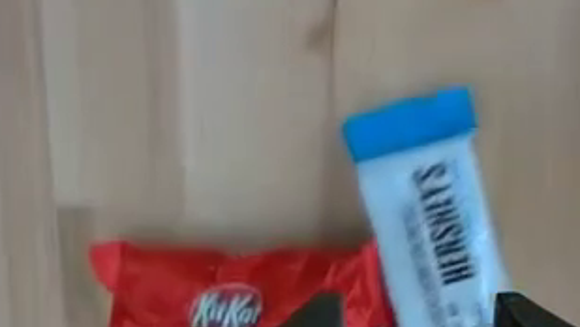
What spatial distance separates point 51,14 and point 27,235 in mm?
68

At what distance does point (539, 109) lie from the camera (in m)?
0.151

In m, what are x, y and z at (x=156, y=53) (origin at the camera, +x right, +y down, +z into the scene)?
(-0.037, -0.031, 0.183)

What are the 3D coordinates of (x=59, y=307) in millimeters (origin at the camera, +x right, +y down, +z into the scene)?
(-72, 46, 200)

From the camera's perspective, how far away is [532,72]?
0.495 ft

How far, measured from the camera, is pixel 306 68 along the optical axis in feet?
0.557

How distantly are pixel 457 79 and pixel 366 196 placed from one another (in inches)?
1.52

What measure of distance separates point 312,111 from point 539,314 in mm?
95

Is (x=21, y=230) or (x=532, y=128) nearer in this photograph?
(x=532, y=128)

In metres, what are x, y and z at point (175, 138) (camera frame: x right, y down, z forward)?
(-0.032, -0.007, 0.183)

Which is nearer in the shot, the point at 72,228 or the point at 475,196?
the point at 475,196

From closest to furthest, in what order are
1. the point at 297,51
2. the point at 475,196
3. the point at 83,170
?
1. the point at 475,196
2. the point at 297,51
3. the point at 83,170

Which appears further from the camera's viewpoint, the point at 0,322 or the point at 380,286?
the point at 0,322

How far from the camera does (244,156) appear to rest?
0.177 m

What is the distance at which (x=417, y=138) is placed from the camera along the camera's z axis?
0.500ft

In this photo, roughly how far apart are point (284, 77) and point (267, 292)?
0.058 metres

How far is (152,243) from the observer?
0.188 metres

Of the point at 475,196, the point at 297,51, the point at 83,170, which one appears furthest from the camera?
the point at 83,170

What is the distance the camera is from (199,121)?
0.180m

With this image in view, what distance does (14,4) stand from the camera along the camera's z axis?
19.6 cm

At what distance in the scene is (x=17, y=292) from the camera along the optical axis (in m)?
0.204

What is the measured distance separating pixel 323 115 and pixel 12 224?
0.350 feet

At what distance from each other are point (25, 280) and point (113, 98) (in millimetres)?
66
